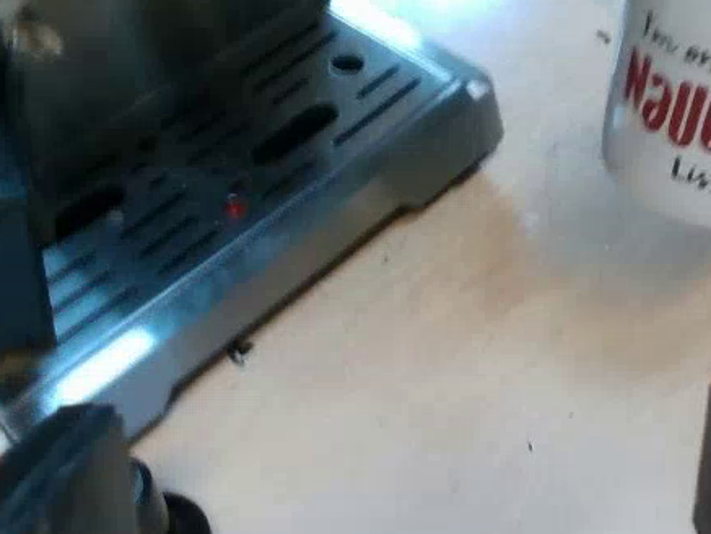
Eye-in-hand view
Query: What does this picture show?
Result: It shows a close, slightly blurry view of the drip tray of what looks like a coffee machine on a light surface, with part of a white lettered mug nearby.
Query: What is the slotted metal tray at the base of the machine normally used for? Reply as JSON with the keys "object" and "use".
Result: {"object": "slotted metal tray", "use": "holding cups and catching drips"}
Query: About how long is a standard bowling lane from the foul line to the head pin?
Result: It is about 60 feet, or roughly 18 metres, long.
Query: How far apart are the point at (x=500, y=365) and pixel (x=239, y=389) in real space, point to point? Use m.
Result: 0.125 m
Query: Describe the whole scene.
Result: A metal machine with a slotted drip tray stands on a pale surface, taking up the upper left of the view. A white mug with red and black lettering is partly visible at the upper right. A few small dark specks are scattered on the surface, and dark gripper parts show at the lower left.
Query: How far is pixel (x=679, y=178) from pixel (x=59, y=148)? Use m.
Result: 0.303 m
